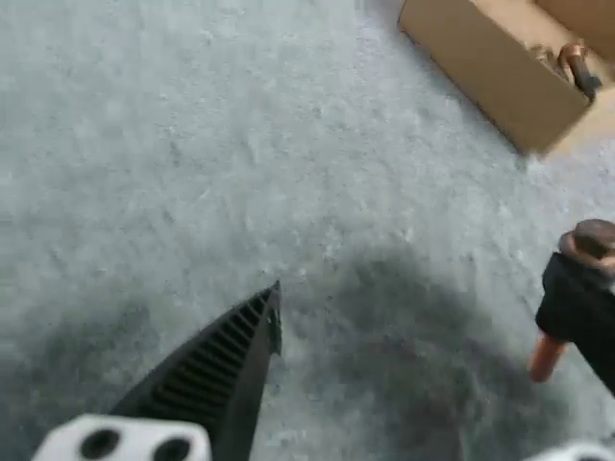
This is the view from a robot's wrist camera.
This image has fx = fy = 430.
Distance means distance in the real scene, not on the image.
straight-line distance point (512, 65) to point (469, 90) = 4 centimeters
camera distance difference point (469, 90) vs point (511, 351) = 10 centimeters
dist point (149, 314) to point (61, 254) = 5 centimeters
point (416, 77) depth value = 30 centimeters
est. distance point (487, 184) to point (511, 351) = 10 centimeters
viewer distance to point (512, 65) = 26 centimeters
